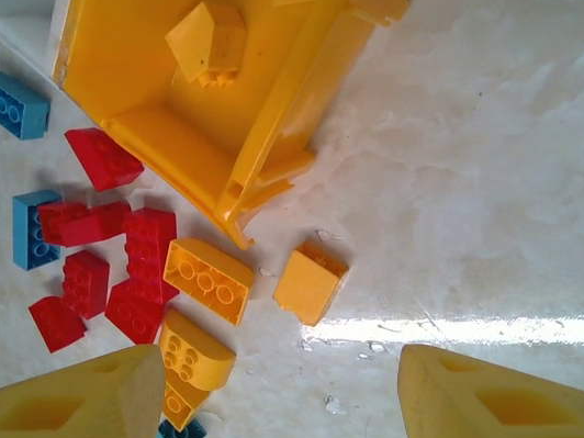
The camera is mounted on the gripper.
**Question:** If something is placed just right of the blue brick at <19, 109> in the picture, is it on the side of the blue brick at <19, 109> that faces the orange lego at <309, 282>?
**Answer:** yes

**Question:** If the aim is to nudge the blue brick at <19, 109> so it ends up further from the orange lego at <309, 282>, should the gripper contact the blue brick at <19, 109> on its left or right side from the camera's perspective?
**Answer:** right

